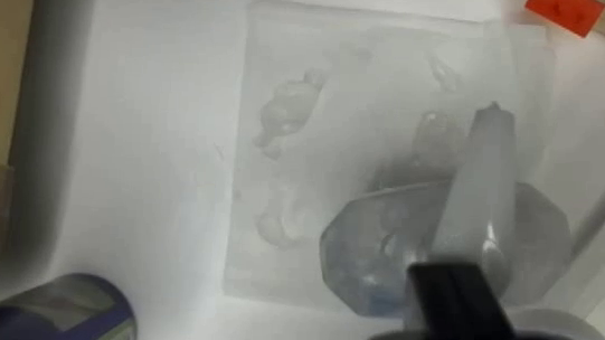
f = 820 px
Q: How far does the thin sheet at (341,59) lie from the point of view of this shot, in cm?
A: 33.7 cm
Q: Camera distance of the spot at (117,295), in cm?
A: 33.8 cm
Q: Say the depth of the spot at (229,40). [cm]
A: 33.9 cm
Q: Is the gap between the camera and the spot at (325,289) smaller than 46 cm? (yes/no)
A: Yes
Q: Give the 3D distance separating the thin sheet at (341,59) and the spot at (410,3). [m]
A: 0.035 m
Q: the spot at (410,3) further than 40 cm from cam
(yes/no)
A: No
